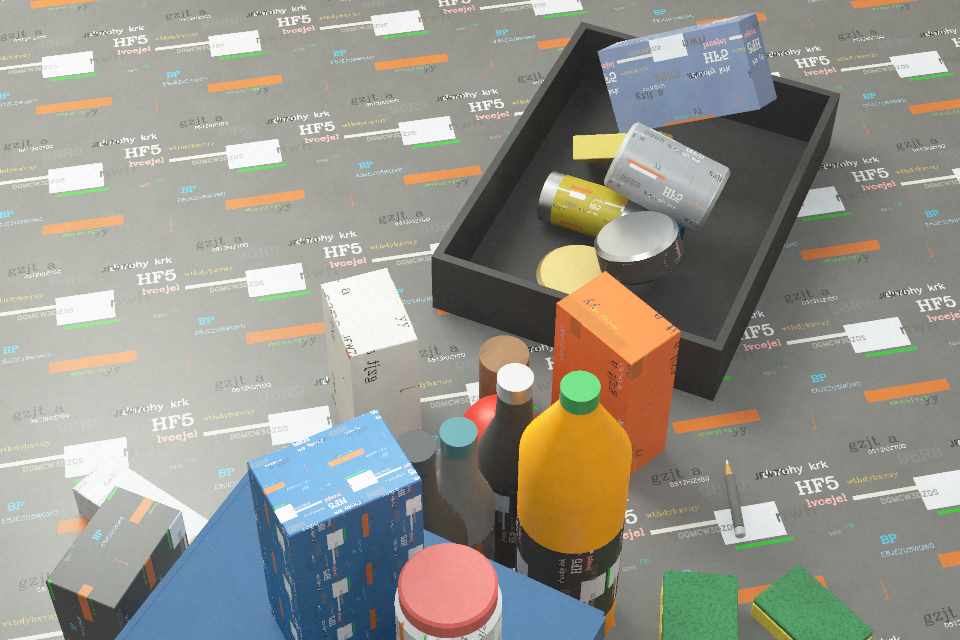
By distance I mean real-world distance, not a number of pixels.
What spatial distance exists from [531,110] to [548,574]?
0.616 metres

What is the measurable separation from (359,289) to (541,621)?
475mm

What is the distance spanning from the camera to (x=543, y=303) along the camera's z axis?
168.4cm

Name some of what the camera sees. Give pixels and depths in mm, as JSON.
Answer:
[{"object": "box", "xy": [372, 351], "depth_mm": 1516}]

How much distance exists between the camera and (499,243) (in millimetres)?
1818

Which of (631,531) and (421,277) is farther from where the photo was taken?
(421,277)

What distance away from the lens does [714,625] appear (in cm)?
147.2

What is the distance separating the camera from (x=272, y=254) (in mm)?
1810

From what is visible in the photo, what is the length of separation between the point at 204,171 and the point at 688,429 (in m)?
0.614

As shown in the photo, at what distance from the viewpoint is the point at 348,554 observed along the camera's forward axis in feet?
3.488

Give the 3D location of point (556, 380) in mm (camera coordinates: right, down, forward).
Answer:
(71, 56, 1609)

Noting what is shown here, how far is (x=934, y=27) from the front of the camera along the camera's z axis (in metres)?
2.062

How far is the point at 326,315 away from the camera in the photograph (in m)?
1.582

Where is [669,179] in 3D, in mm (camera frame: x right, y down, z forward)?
(189, -140, 1726)

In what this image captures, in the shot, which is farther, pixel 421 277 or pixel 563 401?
pixel 421 277

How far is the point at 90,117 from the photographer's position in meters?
1.951

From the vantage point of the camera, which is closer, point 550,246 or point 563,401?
point 563,401

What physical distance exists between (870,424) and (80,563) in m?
0.760
